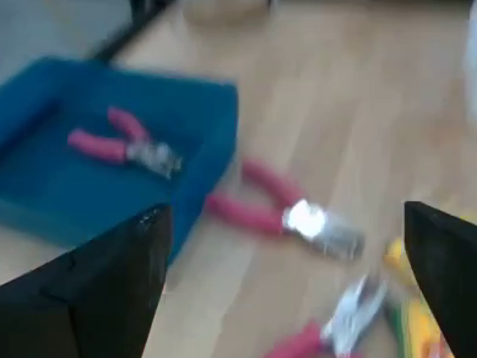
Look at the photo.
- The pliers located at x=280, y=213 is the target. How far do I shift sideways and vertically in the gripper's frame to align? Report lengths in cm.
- 1.6 centimeters right, then 11.2 centimeters down.
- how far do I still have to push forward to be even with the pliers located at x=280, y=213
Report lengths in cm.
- 19.8 centimeters forward.
